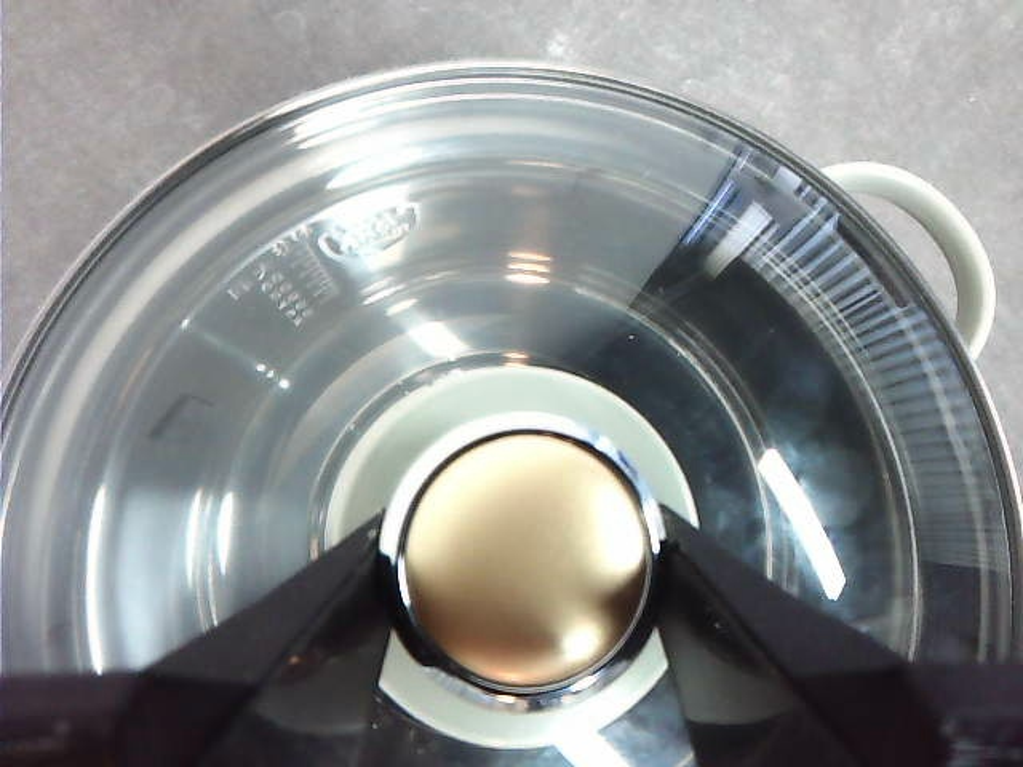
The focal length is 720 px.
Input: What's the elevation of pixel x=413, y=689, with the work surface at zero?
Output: 0.171 metres
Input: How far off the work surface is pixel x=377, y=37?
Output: 0.000 metres
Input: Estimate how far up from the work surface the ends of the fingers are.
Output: 0.186 metres
